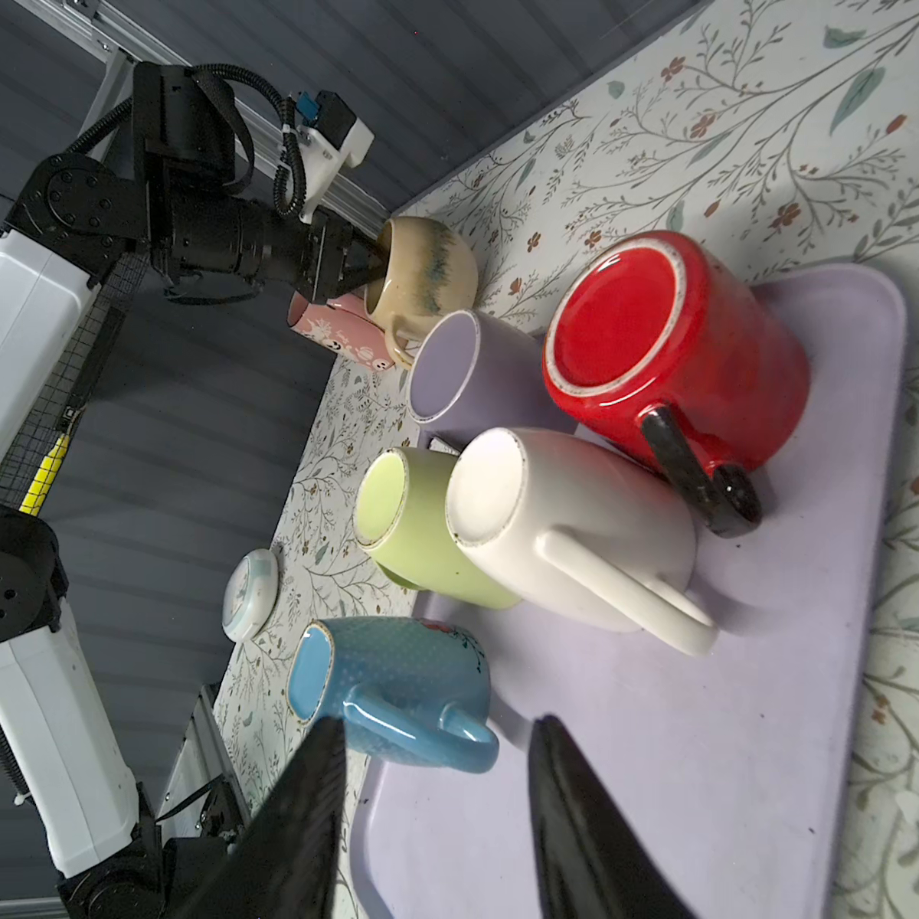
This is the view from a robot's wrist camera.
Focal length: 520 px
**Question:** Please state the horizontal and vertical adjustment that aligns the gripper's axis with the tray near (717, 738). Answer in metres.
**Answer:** right: 0.117, down: 0.108

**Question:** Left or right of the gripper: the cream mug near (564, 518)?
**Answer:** right

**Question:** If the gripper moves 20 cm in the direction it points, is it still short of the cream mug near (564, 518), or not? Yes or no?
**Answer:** No.

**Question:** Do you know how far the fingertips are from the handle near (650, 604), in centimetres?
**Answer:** 13.2

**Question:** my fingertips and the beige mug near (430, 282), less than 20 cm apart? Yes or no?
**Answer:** No.

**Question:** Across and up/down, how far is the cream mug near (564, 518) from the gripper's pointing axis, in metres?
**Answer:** right: 0.053, down: 0.029

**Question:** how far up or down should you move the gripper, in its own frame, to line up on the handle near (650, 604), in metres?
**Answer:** down: 0.051

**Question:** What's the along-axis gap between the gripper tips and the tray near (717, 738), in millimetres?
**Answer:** 76

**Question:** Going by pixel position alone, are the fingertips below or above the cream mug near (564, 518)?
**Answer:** Below.

